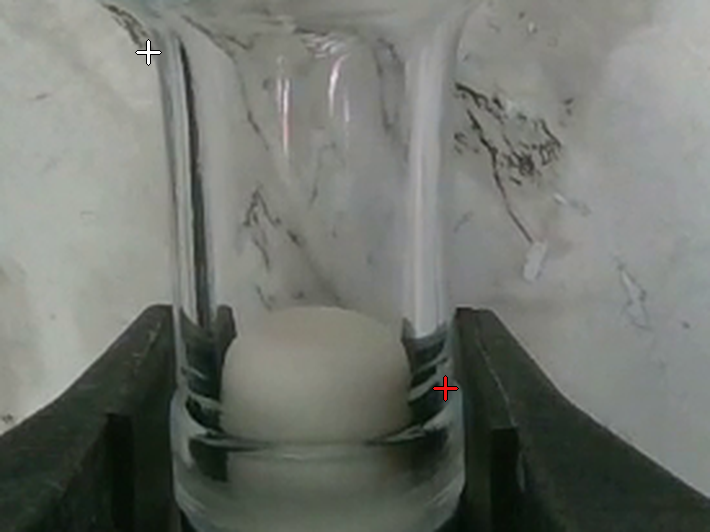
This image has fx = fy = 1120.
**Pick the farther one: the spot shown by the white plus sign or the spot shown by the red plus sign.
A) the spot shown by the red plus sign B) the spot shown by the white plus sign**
B) the spot shown by the white plus sign

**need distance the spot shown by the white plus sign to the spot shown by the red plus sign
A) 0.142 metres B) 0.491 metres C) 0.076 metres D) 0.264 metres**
C) 0.076 metres

